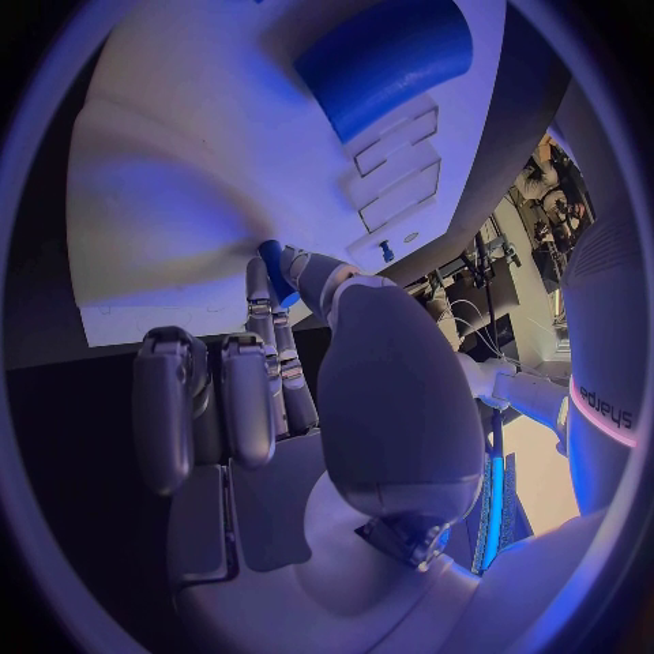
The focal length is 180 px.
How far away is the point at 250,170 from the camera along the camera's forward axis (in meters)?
0.080

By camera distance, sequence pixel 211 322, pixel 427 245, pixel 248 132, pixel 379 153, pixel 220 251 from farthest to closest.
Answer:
pixel 427 245 → pixel 211 322 → pixel 220 251 → pixel 379 153 → pixel 248 132

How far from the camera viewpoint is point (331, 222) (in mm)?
150

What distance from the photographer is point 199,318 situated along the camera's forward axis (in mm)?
194

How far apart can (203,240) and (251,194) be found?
43mm

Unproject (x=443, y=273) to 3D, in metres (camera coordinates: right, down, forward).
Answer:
(0.886, -0.311, 1.146)

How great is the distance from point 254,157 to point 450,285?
1.579 m

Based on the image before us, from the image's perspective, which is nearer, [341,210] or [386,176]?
[386,176]

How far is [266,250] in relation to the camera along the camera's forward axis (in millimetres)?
132

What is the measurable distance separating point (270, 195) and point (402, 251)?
23.6cm

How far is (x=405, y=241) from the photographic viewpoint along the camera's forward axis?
9.04 inches

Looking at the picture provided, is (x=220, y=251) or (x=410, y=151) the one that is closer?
(x=410, y=151)

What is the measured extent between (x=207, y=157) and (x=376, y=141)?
8.6 cm

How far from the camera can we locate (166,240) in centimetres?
8.5

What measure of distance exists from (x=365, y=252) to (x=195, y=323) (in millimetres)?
226

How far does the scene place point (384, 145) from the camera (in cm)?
8.0

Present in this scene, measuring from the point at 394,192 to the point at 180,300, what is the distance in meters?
0.198

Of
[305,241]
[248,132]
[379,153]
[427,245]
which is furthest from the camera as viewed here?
[427,245]

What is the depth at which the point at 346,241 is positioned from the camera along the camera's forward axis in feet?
0.619

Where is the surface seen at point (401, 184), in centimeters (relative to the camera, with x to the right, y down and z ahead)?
(5.5, -7.9, 10.6)

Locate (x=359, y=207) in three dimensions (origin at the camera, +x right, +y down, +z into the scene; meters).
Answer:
(0.025, -0.065, 0.115)

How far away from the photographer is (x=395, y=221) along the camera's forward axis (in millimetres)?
170

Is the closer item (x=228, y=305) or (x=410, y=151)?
(x=410, y=151)
